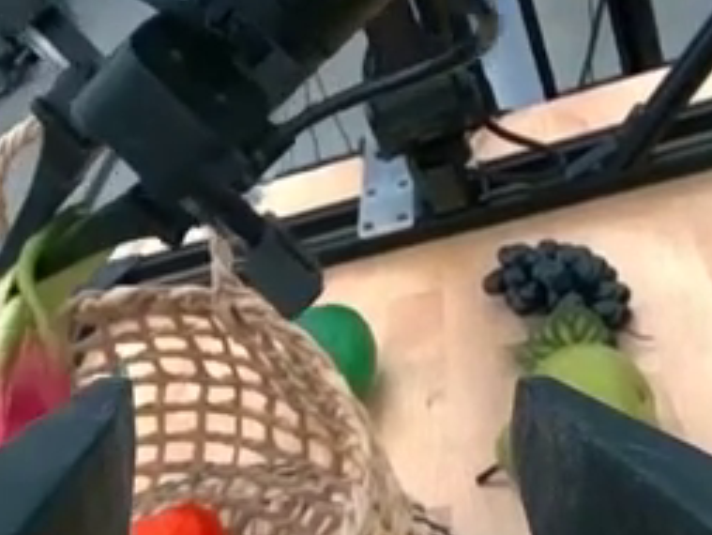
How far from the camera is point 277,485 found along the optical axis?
567mm

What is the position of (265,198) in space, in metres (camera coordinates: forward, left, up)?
(0.950, 0.096, 0.072)

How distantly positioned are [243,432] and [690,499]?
0.51 metres

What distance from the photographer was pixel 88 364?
0.54 meters

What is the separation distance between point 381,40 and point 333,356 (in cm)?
24.4

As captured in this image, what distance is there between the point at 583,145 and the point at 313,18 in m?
0.52

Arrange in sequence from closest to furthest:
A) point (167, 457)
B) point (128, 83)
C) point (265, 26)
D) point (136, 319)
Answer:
1. point (128, 83)
2. point (265, 26)
3. point (136, 319)
4. point (167, 457)

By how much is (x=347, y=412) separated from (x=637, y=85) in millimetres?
603

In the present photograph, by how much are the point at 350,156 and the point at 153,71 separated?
72.3 cm

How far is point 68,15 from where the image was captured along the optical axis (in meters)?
0.33

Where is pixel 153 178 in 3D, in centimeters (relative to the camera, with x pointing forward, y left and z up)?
(29.9, 6.8, 3.0)

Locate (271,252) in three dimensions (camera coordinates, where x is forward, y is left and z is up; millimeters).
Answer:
(346, 33, 6)

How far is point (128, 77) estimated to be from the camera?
28.4 cm

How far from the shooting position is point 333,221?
854 millimetres

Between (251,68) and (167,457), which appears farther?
(167,457)

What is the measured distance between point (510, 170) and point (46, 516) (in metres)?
0.76

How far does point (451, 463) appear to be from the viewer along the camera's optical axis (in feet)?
1.96

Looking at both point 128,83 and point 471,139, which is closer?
point 128,83

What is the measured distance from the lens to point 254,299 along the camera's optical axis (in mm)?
457

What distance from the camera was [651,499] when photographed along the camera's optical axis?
80 mm

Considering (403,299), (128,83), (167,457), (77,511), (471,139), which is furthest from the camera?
(471,139)

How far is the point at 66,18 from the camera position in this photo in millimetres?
331

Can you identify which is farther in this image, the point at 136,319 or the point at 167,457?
the point at 167,457
